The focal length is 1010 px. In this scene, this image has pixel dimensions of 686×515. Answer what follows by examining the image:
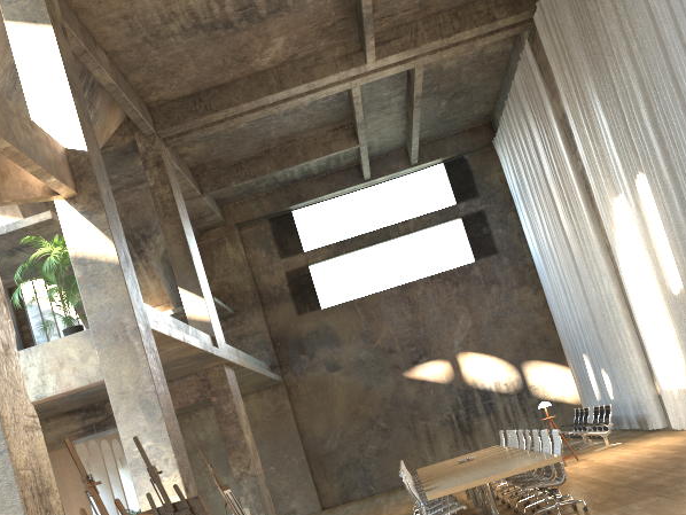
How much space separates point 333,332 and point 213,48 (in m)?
12.1

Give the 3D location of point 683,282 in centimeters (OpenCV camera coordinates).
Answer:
(538, 42, 1619)

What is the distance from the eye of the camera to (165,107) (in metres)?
21.0

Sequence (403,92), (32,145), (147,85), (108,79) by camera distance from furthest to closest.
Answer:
1. (403,92)
2. (147,85)
3. (108,79)
4. (32,145)

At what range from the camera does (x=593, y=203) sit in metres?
21.1

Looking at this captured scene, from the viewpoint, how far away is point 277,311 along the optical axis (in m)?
29.7

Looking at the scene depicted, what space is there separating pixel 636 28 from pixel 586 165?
5.28m

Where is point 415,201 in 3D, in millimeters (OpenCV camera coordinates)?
(4156, -3172, 58548)

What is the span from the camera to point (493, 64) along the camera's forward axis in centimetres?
2514

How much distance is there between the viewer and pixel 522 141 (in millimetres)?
25540

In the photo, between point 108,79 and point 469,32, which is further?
point 469,32

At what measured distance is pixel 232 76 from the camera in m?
20.7

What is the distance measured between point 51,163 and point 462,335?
18.7m

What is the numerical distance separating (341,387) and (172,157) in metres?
9.43

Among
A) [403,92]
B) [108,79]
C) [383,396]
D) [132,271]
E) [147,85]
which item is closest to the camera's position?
[132,271]

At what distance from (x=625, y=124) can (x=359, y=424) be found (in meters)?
14.6

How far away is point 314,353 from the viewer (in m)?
29.4

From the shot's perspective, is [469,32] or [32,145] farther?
[469,32]

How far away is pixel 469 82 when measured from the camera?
1017 inches

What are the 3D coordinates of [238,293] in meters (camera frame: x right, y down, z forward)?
(-3.09, 1.05, 29.52)

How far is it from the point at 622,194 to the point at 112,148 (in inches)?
399

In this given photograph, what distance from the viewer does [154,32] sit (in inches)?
701

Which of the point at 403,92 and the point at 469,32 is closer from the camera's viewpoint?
the point at 469,32
